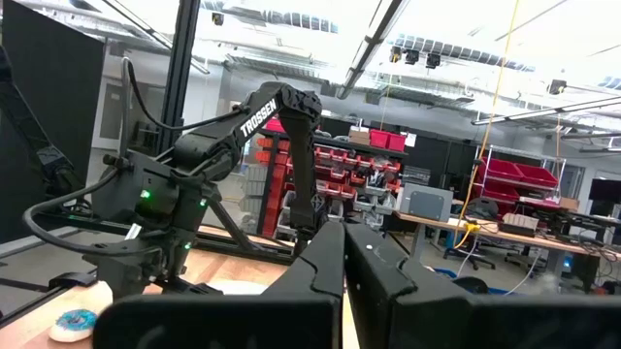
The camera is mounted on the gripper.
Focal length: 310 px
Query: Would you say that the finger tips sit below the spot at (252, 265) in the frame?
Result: no
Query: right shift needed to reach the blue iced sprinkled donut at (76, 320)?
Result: no
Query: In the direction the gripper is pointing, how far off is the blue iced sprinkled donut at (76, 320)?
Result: roughly 205 millimeters
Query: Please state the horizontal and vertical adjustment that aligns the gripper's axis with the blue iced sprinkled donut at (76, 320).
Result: left 308 millimeters, down 252 millimeters
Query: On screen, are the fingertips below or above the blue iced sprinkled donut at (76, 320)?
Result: above
